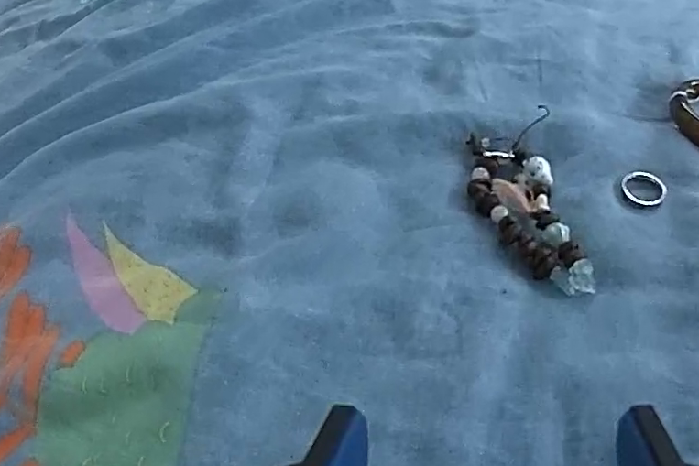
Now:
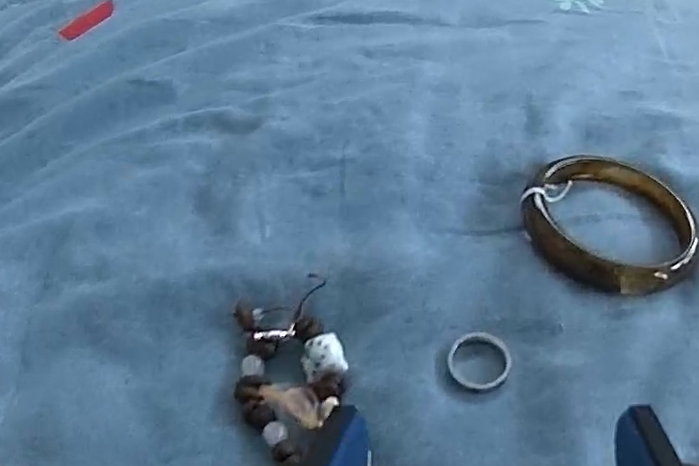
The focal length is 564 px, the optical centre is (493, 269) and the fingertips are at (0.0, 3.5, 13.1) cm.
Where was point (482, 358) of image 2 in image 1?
[645, 187]
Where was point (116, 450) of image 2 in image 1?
[365, 221]
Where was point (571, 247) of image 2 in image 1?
out of view
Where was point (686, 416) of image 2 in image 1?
out of view
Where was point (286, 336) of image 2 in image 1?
[507, 157]
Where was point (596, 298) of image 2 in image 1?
out of view
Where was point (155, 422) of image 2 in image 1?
[399, 205]
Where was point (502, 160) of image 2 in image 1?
[653, 76]
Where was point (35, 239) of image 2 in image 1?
[287, 85]
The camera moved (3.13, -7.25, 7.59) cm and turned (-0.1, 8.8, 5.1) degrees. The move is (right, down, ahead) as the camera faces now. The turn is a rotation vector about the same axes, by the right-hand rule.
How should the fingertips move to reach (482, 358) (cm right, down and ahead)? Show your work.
Match in image 1: (645, 187)
Lens distortion: small
Corrected for the turn = (645, 187) rotated by (0.1, -8.8, -5.1) degrees = (548, 179)
Shift in y = 179 - 358 = -179 px
Pixels from centre = 179 - 269 = -90 px
Depth = (focal length * move down - pixels from centre * move ahead) / shift = (564 * (-7.25) - (-90) * 7.59) / (-179) = (-4089 - (-683.1)) / (-179) = -3405.9 / (-179) = 19.0 cm
Right of the camera = (x - centre x) * depth / focal length = (482 - 493) * 19.0 / 564 = -0.4 cm
Down from the camera = (y - centre y) * depth / focal length = (358 - 269) * 19.0 / 564 = 3.0 cm
From the fingertips = (right, down, depth) - fingertips = (-0.4, 3.0, 19.0) - (0.0, 3.5, 13.1) = (-0.4, -0.5, 5.9) cm
Between the fingers? no
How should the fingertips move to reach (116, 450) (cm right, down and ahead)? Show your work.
Match in image 1: (365, 221)
Lens distortion: too large to triangulate
Depth by eye ≈ 14.6 cm
Right of the camera ≈ -12.2 cm
Down from the camera ≈ 5.9 cm
From the fingertips = (right, down, depth) - fingertips = (-12.2, 5.9, 14.6) - (0.0, 3.5, 13.1) = (-12.2, 2.4, 1.5) cm
Between the fingers? no
